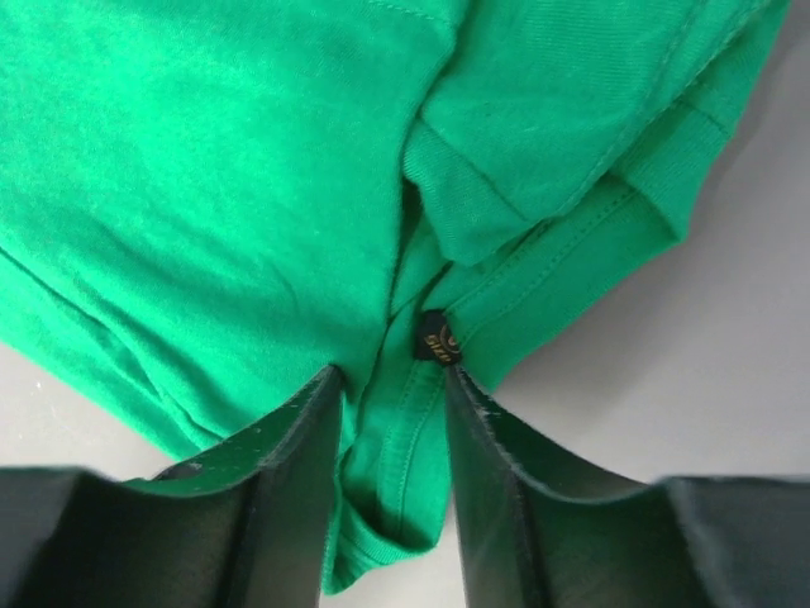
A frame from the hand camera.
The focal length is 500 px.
With respect to the gripper tips, the lateral displacement of the green t-shirt at [190, 190] is 2.3 in left.
The small black label at [434, 336] lies ahead of the gripper tips, along the gripper axis, by 0.2 in.
Taken left-right from the claw, the small black label at [434, 336] is located 0.5 in right.
The axial distance from the jaws to the green t-shirt at [190, 190] is 1.6 in.
